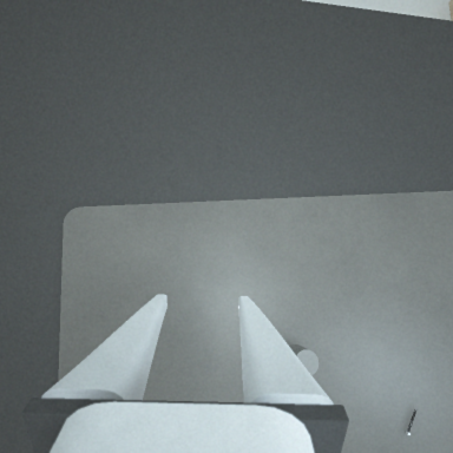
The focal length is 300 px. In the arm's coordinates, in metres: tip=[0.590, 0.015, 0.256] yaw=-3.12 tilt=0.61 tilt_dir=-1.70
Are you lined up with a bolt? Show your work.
Bolt: at (412, 421)
Spot straight below the gripper: (196, 296)
Offset right in the image ≈ 0.229 m
Offset up in the image ≈ -0.123 m
Image right, in the arm's axes = (cos(yaw), sin(yaw)) = (cos(-3.12), sin(-3.12)) = (-1.000, -0.022)
Image up, in the arm's axes = (-sin(yaw), cos(yaw)) = (0.022, -1.000)
Move = offset right * image right + offset up * image up = 0.229 * (-1.000, -0.022) + (-0.123) * (0.022, -1.000) = (-0.232, 0.118) m
Target = tip + move = (0.590, 0.015) + (-0.232, 0.118) = (0.358, 0.133) m
Distance to move = sqrt((-0.232)^2 + 0.118^2) = 0.260 m
Lined up (within 0.02 m)? 0.260 >= 0.02, so no
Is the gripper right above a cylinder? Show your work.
Cylinder: at (306, 358)
Spot straight below the gripper: (196, 296)
Offset right in the image ≈ 0.107 m
Offset up in the image ≈ -0.055 m
Image right, in the arm's axes = (cos(yaw), sin(yaw)) = (cos(-3.12), sin(-3.12)) = (-1.000, -0.022)
Image up, in the arm's axes = (-sin(yaw), cos(yaw)) = (0.022, -1.000)
Move = offset right * image right + offset up * image up = 0.107 * (-1.000, -0.022) + (-0.055) * (0.022, -1.000) = (-0.108, 0.053) m
Target = tip + move = (0.590, 0.015) + (-0.108, 0.053) = (0.482, 0.068) m
Distance to move = sqrt((-0.108)^2 + 0.053^2) = 0.120 m
Lined up (within 0.02 m)? 0.120 >= 0.02, so no
